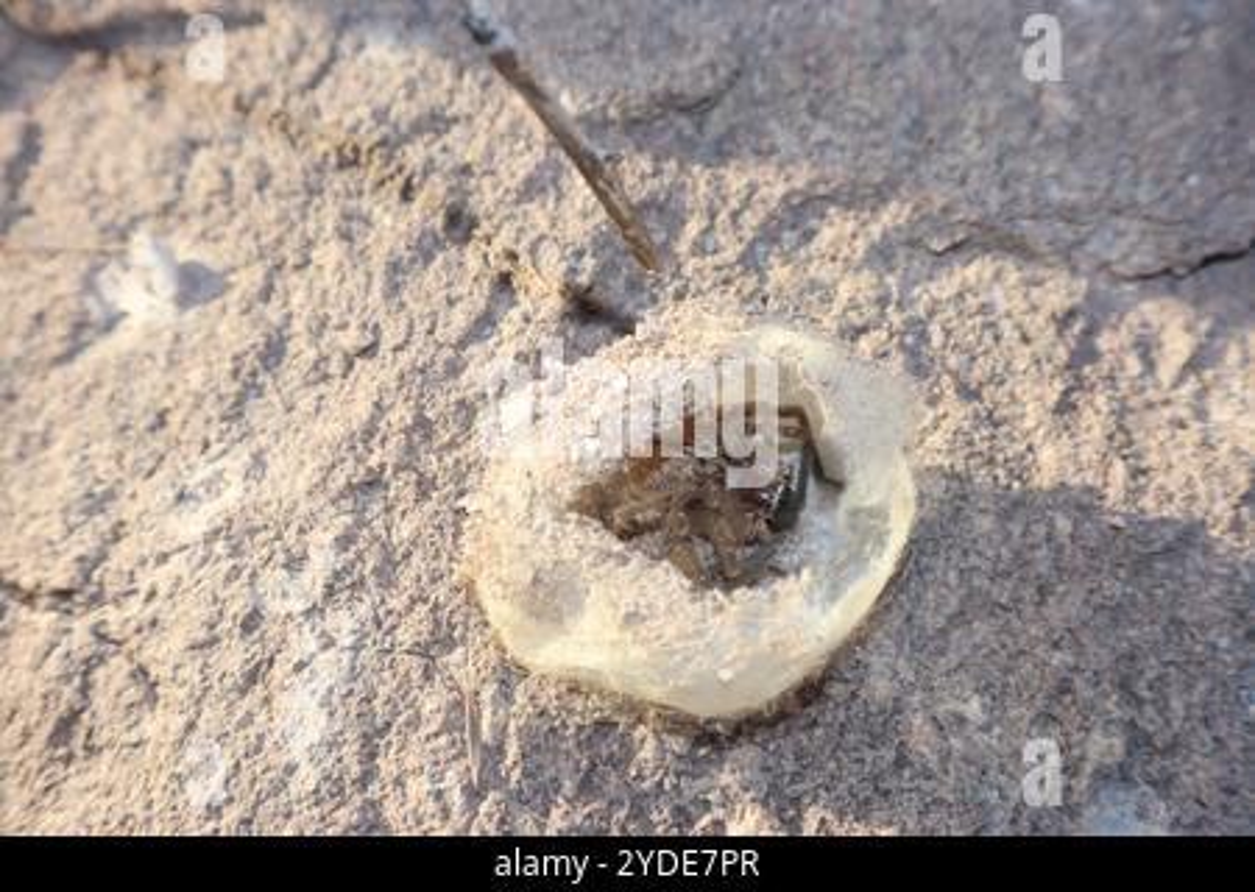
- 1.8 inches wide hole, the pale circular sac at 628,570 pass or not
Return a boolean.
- True
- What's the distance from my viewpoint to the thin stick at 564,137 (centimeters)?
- 11.2 centimeters.
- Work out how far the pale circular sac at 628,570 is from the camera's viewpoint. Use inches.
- 4.1 inches.
